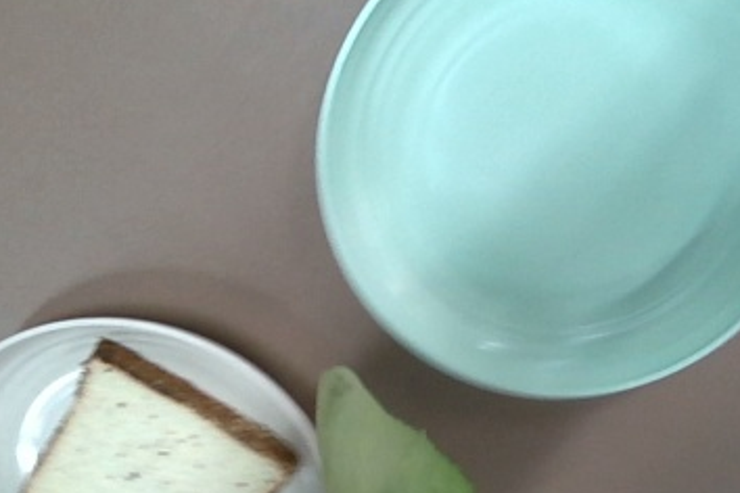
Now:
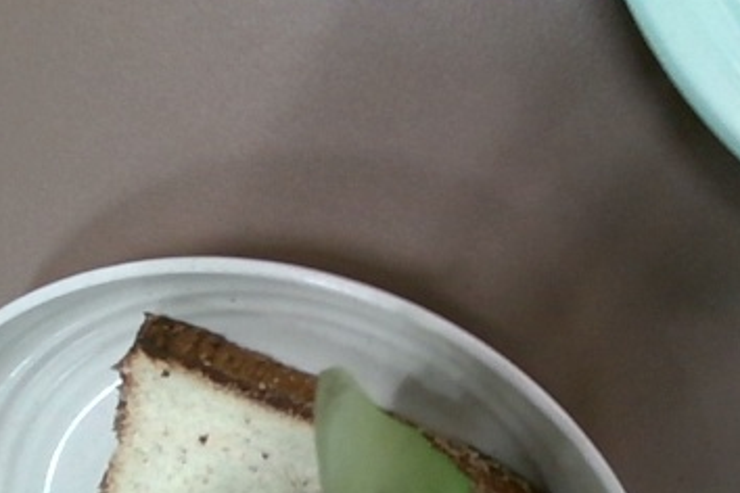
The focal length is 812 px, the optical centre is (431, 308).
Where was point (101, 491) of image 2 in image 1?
[61, 424]
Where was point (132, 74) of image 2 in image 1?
[111, 219]
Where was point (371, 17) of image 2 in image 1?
[234, 216]
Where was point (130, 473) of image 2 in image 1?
[78, 417]
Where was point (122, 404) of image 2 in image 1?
[81, 382]
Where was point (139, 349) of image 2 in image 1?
[96, 356]
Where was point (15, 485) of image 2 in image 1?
[10, 416]
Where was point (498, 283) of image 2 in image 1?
[283, 346]
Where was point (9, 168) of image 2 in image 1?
[35, 251]
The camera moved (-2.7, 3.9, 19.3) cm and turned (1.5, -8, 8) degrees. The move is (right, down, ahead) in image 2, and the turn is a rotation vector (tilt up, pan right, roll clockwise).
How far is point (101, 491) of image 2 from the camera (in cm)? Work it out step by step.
Same point in image 1: (61, 424)
Lens distortion: small
Without the rotation = (61, 424) rotated by (-1.5, 8, -8) degrees = (209, 480)
Disparity in x = 209 − 101 = 108 px
Pixels from centre = 209 − 431 = -222 px
Depth = (focal length × move right − pixels from centre × move ahead) ÷ disparity = (812 × (-2.7) − (-222) × 19.3) ÷ 108 = (-2192.4 − (-4284.6)) ÷ 108 = 2092.2 ÷ 108 = 19.4 cm
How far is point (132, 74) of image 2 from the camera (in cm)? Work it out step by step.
Same point in image 1: (111, 219)
Lens distortion: small
Without the rotation = (111, 219) rotated by (-1.5, 8, -8) degrees = (229, 279)
Disparity in y = 279 − 74 = 205 px
Pixels from centre = 279 − 308 = -29 px
Depth = (focal length × move down − pixels from centre × move ahead) ÷ disparity = (812 × 3.9 − (-29) × 19.3) ÷ 205 = (3166.8 − (-559.7)) ÷ 205 = 3726.5 ÷ 205 = 18.2 cm
